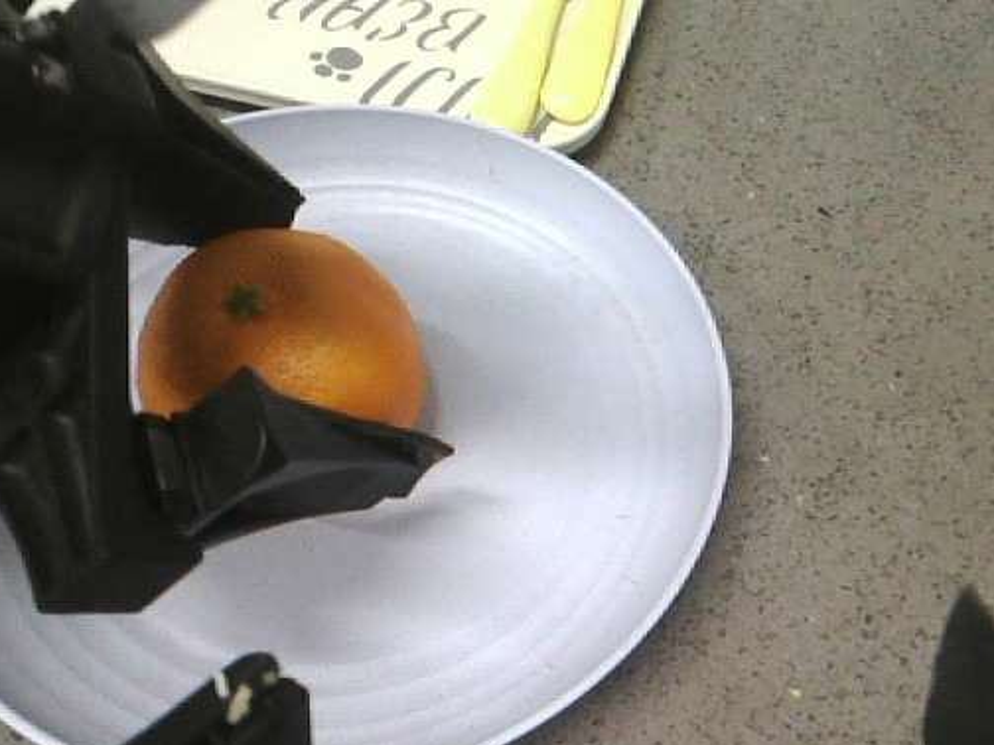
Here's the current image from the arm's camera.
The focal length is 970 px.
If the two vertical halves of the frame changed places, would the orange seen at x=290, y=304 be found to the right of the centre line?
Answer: Yes.
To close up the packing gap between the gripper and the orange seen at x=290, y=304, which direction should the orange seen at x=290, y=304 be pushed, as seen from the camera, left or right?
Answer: Right.
